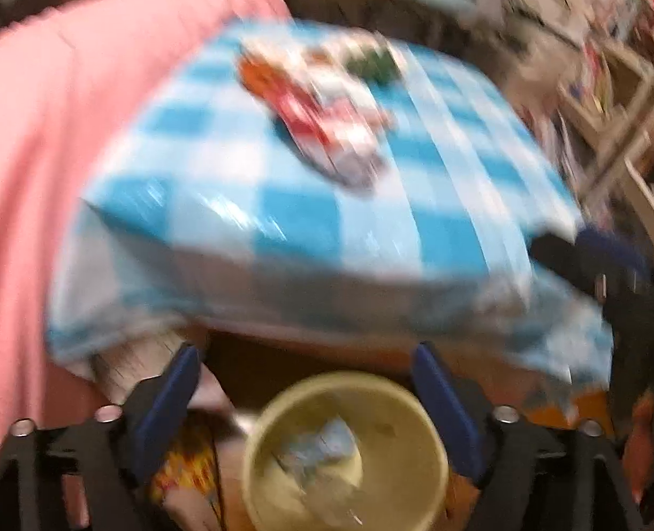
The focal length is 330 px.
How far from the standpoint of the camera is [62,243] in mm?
180

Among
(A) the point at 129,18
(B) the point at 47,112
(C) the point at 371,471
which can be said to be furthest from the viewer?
(C) the point at 371,471

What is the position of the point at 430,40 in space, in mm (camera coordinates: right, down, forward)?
(406, -840, 989)

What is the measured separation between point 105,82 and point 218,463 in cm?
54.7

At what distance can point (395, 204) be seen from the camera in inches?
9.49

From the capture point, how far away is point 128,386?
0.239 meters

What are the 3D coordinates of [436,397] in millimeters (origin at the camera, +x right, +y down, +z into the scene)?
(35, 41, 93)

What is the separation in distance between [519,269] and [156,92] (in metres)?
0.389

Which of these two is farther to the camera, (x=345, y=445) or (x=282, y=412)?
(x=345, y=445)

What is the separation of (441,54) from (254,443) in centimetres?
172.3

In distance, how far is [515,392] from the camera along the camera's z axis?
368 millimetres

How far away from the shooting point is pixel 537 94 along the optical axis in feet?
2.833

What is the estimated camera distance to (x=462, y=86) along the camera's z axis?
0.448 metres

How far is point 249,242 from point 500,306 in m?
0.204

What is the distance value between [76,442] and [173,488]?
1.349 ft

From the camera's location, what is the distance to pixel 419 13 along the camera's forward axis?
132.7cm

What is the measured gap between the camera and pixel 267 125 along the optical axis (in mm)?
273

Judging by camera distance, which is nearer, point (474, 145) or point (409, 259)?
point (409, 259)

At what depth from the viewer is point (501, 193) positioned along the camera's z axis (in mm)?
286

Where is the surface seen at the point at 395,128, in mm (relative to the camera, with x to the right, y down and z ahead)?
(73, -142, 316)

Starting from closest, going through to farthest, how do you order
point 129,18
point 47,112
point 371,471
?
1. point 47,112
2. point 129,18
3. point 371,471

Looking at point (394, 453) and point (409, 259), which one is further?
point (394, 453)

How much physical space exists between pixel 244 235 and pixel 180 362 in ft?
0.395
